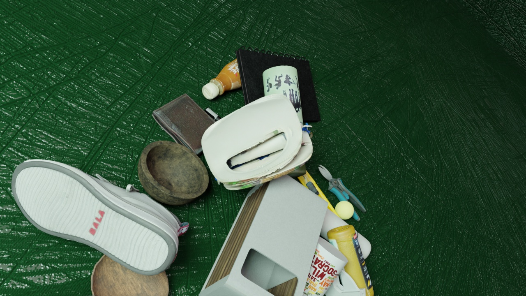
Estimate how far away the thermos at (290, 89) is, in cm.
79.6
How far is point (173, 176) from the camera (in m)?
0.61
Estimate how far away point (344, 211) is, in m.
0.80
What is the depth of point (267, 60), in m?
0.87
